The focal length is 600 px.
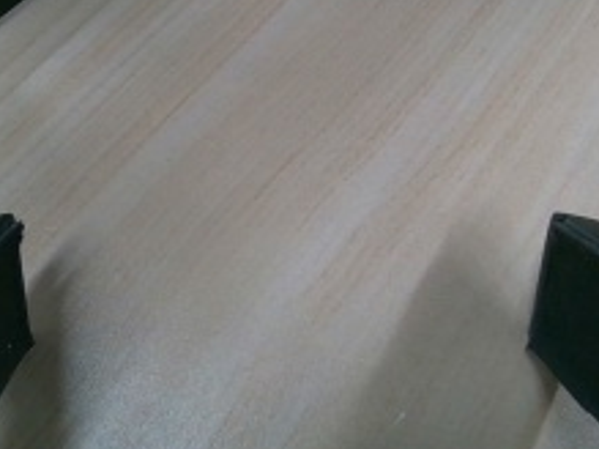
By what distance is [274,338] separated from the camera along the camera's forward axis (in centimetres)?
10.2

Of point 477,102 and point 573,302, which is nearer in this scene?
point 573,302

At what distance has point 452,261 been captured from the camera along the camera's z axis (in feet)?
0.369

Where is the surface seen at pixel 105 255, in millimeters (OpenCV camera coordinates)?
(-35, 6, 104)

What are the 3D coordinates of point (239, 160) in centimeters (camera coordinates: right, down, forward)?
(-1.2, -1.3, 11.6)

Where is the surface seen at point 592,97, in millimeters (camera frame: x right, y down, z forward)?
(61, -27, 133)

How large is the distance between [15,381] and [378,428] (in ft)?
0.194

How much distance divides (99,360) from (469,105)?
0.293ft

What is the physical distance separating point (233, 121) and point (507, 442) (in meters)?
0.075

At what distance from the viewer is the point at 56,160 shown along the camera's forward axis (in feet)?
0.363

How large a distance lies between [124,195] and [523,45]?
94mm

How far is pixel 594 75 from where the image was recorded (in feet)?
0.448

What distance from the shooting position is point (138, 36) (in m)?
0.126

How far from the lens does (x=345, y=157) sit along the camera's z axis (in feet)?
0.392

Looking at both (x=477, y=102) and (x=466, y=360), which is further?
(x=477, y=102)

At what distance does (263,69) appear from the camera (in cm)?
12.6

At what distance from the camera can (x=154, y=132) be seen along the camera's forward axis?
0.381 feet

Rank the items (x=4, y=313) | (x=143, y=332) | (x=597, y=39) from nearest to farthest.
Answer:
(x=4, y=313), (x=143, y=332), (x=597, y=39)

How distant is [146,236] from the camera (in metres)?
0.107

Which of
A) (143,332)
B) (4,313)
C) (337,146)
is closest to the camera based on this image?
(4,313)

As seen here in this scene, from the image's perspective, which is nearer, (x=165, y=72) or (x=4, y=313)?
(x=4, y=313)

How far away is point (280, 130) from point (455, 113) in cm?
3.7

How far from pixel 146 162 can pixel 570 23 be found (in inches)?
4.01
